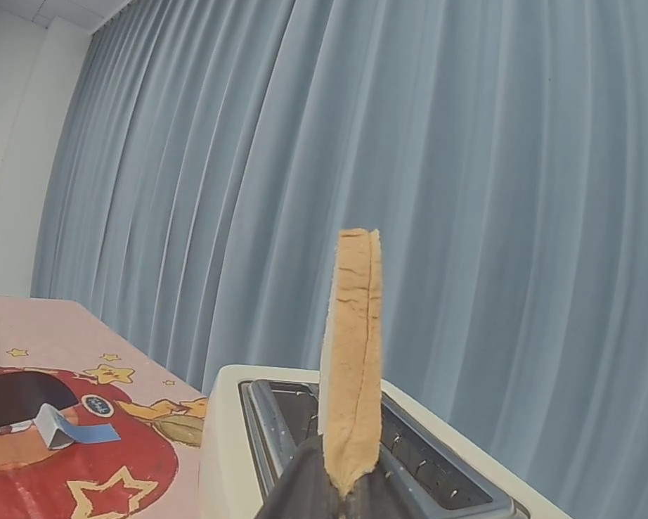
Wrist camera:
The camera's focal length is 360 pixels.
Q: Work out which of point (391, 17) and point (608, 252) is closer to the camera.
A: Point (608, 252).
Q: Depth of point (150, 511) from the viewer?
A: 261 mm.
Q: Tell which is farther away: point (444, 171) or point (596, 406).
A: Point (444, 171).
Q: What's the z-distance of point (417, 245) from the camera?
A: 876 mm.
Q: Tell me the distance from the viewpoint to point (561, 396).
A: 647 mm.
